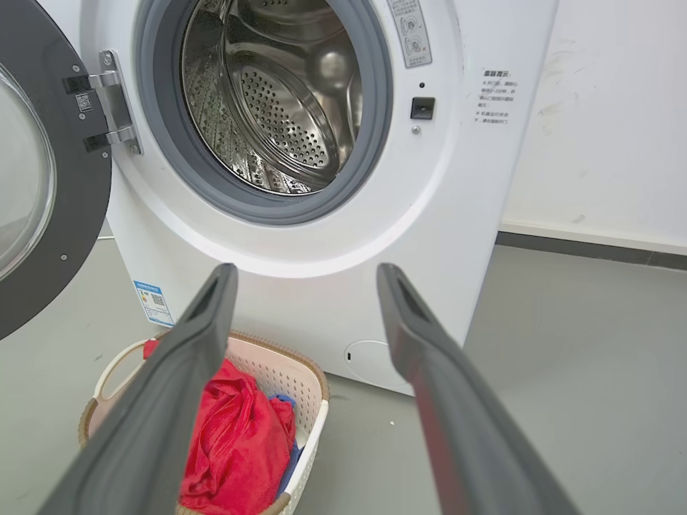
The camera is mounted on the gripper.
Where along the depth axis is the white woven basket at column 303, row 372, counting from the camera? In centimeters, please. 52.0 centimeters
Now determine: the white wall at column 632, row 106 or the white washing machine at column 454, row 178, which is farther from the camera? The white wall
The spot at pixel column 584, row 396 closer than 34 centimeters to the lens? No
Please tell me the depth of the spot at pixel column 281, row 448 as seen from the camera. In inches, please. 17.9 inches
